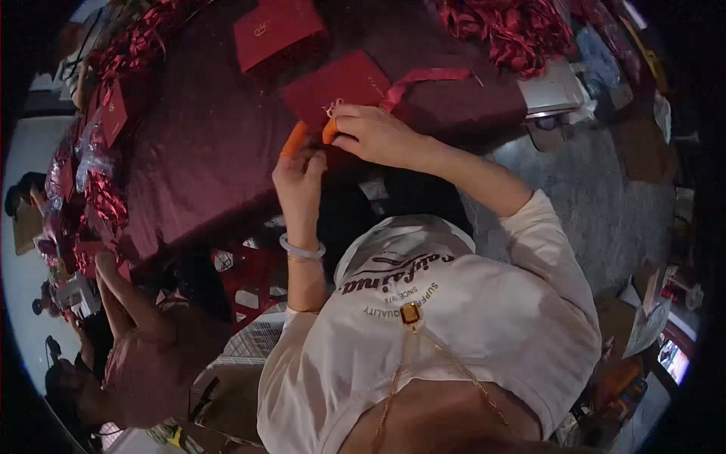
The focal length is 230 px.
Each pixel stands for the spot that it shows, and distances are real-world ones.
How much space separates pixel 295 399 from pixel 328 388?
0.038 m

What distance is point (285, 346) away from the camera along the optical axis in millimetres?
285

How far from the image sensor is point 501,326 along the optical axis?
0.556ft

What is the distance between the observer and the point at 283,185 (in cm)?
27.1

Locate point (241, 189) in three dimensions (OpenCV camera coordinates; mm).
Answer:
(-194, -70, 355)

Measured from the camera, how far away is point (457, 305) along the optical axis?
208 millimetres

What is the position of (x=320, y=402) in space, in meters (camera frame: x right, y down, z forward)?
(-0.032, 0.156, 0.168)

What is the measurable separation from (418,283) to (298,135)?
239mm

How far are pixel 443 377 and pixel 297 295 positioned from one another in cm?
24.9

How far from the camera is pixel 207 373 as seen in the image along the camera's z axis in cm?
58.0

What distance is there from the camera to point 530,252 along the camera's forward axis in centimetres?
22.2

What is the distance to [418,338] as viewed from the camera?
201mm

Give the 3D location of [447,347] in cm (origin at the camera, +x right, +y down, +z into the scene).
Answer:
(8.2, 10.5, 17.9)

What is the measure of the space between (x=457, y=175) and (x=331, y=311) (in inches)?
9.01

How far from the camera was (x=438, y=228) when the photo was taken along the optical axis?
44.4 centimetres

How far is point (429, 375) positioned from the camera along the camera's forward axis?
6.26 inches
